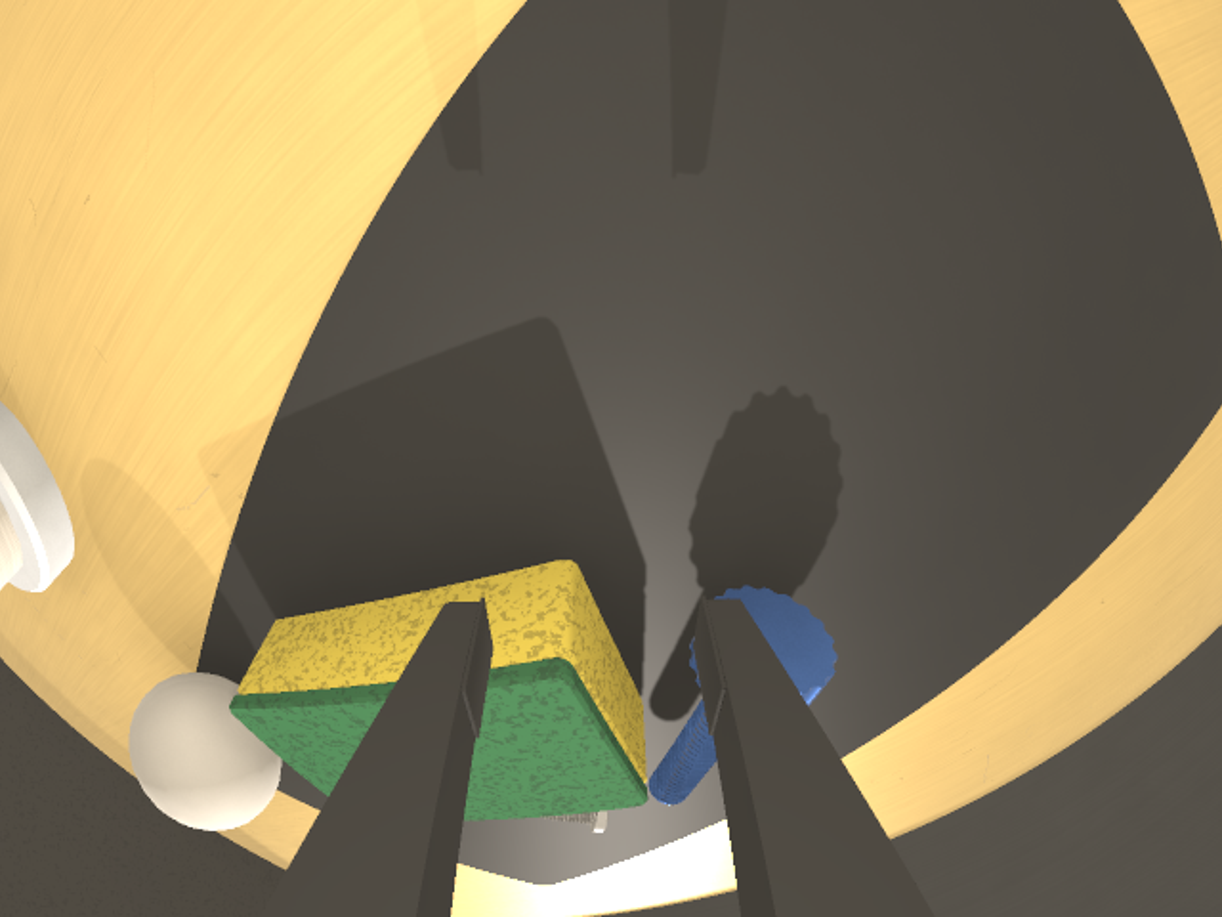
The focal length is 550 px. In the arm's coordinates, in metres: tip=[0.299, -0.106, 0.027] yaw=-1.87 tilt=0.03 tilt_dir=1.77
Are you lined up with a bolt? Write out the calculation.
Bolt: at (795, 652)
Going straight down, the gripper lands at: (595, 479)
Error right in the picture ≈ 0.051 m
Error up in the picture ≈ -0.039 m
Picture right, in the arm's axes = (cos(yaw), sin(yaw)) = (cos(-1.87), sin(-1.87)) = (-0.295, -0.956)
Picture up, in the arm's axes = (-sin(yaw), cos(yaw)) = (0.956, -0.295)
Move = error right × picture right + error up × picture up = 0.051 × (-0.295, -0.956) + (-0.039) × (0.956, -0.295) = (-0.052, -0.037) m
New position = tip + move = (0.299, -0.106) + (-0.052, -0.037) = (0.247, -0.143) m
Length of the move = √((-0.052)² + (-0.037)²) = 0.064 m
Lined up (within 0.02 m)? 0.064 ≥ 0.02, so no
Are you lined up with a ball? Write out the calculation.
Ball: at (201, 753)
Going straight down, the gripper lands at: (595, 479)
Error right in the picture ≈ -0.138 m
Error up in the picture ≈ -0.088 m
Picture right, in the arm's axes = (cos(yaw), sin(yaw)) = (cos(-1.87), sin(-1.87)) = (-0.295, -0.956)
Picture up, in the arm's axes = (-sin(yaw), cos(yaw)) = (0.956, -0.295)
Move = error right × picture right + error up × picture up = -0.138 × (-0.295, -0.956) + (-0.088) × (0.956, -0.295) = (-0.043, 0.158) m
New position = tip + move = (0.299, -0.106) + (-0.043, 0.158) = (0.256, 0.052) m
Length of the move = √((-0.043)² + 0.158²) = 0.164 m
Lined up (within 0.02 m)? 0.164 ≥ 0.02, so no
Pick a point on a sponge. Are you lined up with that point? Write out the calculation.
Sponge: at (527, 700)
Going straight down, the gripper lands at: (595, 479)
Error right in the picture ≈ -0.015 m
Error up in the picture ≈ -0.033 m
Picture right, in the arm's axes = (cos(yaw), sin(yaw)) = (cos(-1.87), sin(-1.87)) = (-0.295, -0.956)
Picture up, in the arm's axes = (-sin(yaw), cos(yaw)) = (0.956, -0.295)
Move = error right × picture right + error up × picture up = -0.015 × (-0.295, -0.956) + (-0.033) × (0.956, -0.295) = (-0.027, 0.024) m
New position = tip + move = (0.299, -0.106) + (-0.027, 0.024) = (0.272, -0.082) m
Length of the move = √((-0.027)² + 0.024²) = 0.036 m
Lined up (within 0.02 m)? 0.036 ≥ 0.02, so no
